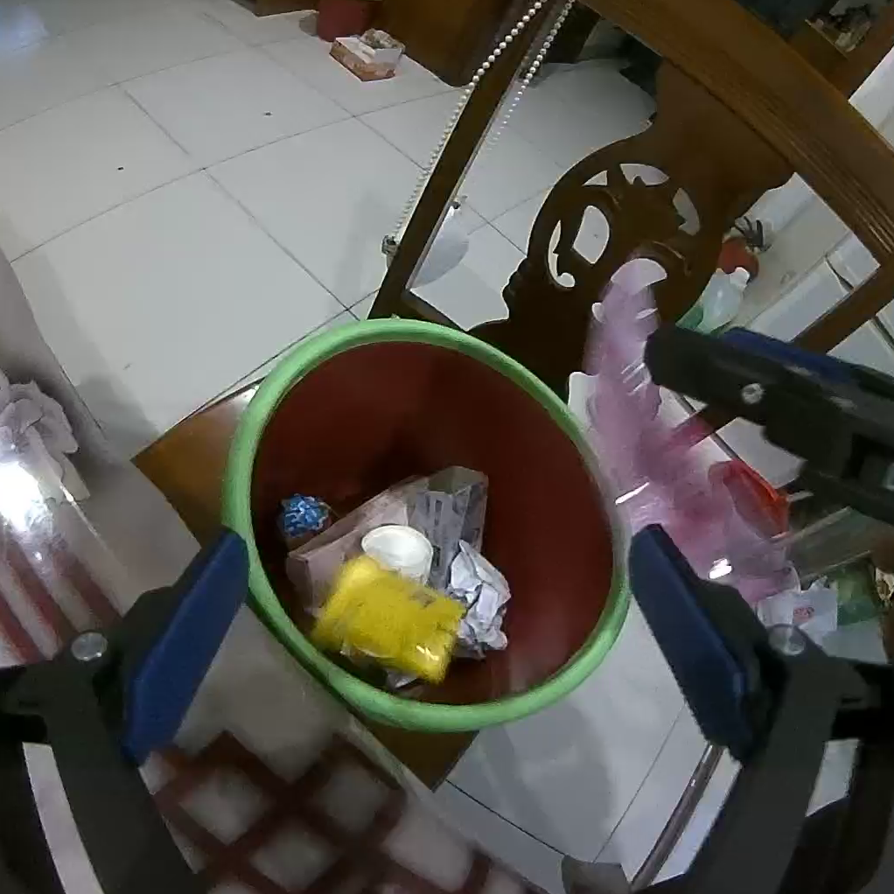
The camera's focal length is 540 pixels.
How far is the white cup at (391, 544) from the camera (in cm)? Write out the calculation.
True size ≈ 5.1 cm
Edge pixels: (366, 534), (432, 561)
Size in pixels = √((432 − 366)² + (561 − 534)²) = 71 px
Distance from the camera = focal length × true size / size in pixels = 540 × 5.1 / 71 = 38.8 cm
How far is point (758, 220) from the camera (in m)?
1.422
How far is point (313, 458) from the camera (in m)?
0.414
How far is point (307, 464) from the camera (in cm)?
41.7
